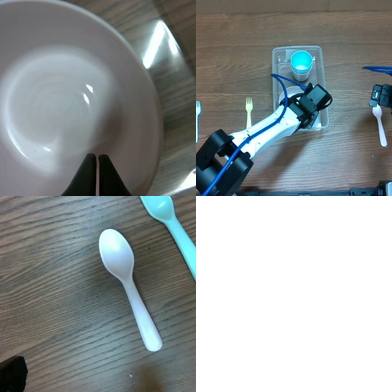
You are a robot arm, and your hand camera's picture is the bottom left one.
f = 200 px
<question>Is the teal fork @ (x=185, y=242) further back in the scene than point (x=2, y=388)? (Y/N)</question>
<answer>Y</answer>
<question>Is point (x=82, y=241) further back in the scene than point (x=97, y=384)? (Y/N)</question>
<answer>N</answer>
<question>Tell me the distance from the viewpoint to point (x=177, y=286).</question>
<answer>Point (x=177, y=286) sits about 8.8 in away.</answer>
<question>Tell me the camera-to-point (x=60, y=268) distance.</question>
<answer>8.9 in from the camera.</answer>
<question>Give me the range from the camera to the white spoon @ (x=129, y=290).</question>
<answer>Looks like 8.7 in.</answer>
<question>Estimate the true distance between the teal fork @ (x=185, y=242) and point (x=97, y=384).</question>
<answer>~8.6 in</answer>
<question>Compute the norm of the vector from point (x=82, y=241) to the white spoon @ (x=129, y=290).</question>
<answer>roughly 2.9 in</answer>
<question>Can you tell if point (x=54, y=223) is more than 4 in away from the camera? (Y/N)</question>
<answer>Y</answer>
